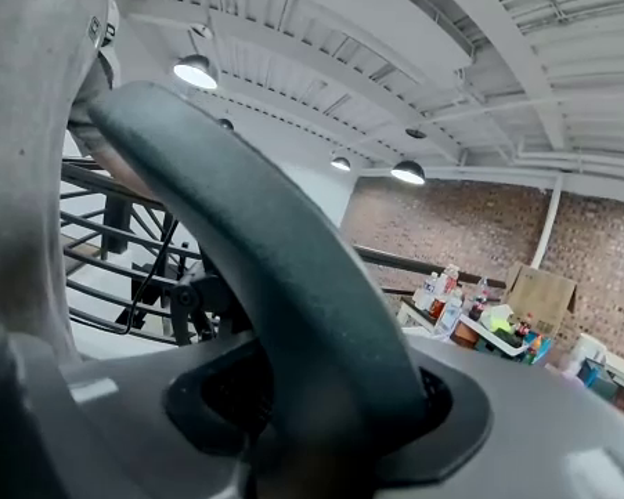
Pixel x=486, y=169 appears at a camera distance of 7.7 ft.
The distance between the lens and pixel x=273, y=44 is 5.7 ft.
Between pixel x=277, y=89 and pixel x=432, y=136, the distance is 9.6 ft.
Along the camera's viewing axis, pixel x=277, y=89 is 10.8 ft out.
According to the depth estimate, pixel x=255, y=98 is 11.1 ft from the camera.
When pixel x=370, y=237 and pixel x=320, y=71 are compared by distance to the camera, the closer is pixel x=320, y=71.
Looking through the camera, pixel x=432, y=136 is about 8.6 ft away.
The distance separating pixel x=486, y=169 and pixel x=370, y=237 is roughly 10.3 ft.
